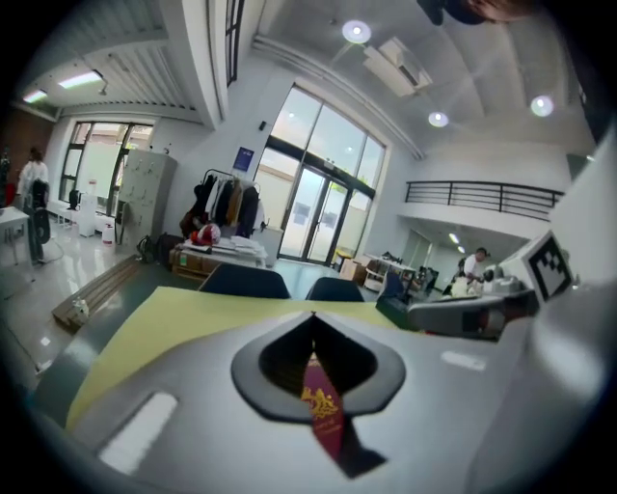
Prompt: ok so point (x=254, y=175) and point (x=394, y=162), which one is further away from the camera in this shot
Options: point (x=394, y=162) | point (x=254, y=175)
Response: point (x=394, y=162)

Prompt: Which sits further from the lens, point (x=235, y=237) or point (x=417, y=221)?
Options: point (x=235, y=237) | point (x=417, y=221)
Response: point (x=417, y=221)

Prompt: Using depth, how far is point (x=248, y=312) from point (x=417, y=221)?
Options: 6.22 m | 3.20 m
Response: 6.22 m

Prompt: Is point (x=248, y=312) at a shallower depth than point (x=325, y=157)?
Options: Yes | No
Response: Yes

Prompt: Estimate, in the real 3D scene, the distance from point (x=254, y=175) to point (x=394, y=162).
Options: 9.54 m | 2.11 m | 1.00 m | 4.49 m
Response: 4.49 m

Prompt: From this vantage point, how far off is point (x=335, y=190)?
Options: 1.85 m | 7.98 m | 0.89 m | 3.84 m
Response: 3.84 m

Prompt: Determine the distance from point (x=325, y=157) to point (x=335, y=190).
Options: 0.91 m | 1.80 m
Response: 0.91 m

